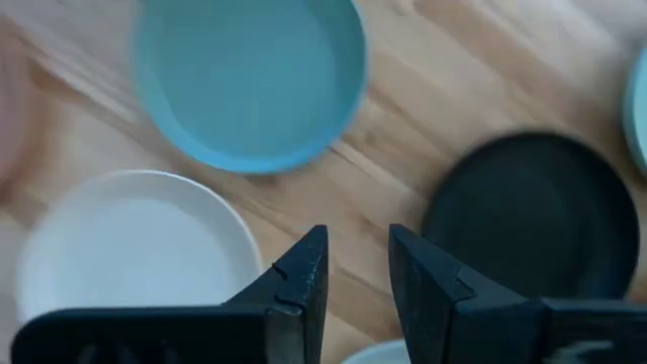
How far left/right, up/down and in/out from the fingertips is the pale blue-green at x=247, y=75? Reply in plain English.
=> Shift 3.1 inches left, 1.7 inches up and 7.7 inches forward.
